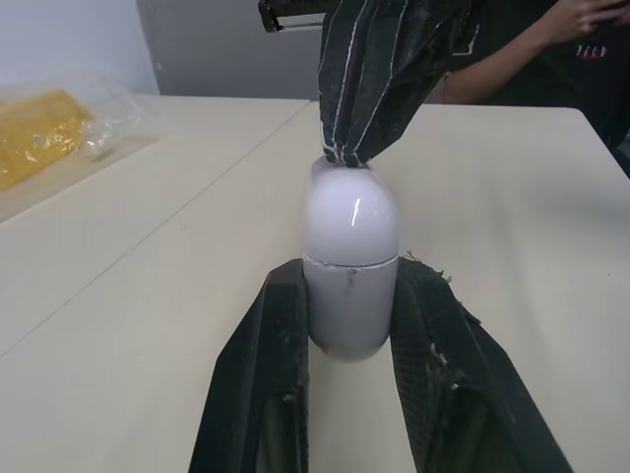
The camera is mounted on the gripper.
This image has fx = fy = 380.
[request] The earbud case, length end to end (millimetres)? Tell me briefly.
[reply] It's about 42 mm long.
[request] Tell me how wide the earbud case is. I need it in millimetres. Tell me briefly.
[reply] 20 mm, roughly.
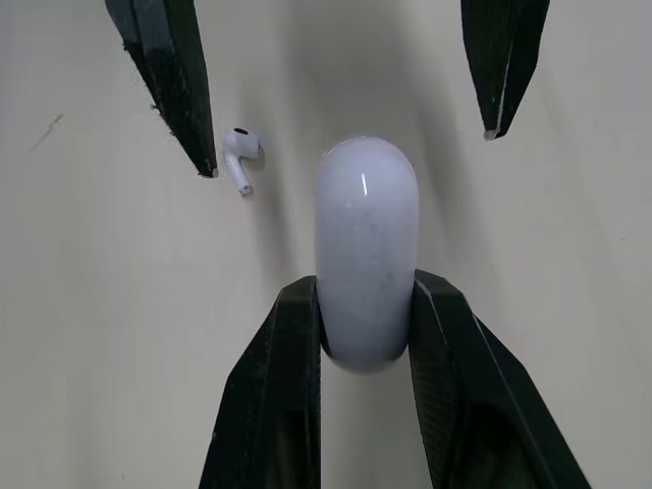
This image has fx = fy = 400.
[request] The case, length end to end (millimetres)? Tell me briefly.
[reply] It's about 49 mm long.
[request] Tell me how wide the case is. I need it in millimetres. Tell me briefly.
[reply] 20 mm, roughly.
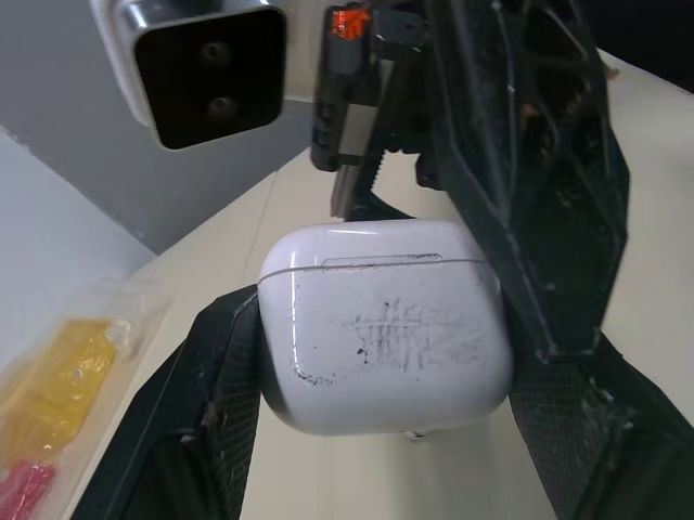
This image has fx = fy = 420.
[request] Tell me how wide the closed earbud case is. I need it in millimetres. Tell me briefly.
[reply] 46 mm, roughly.
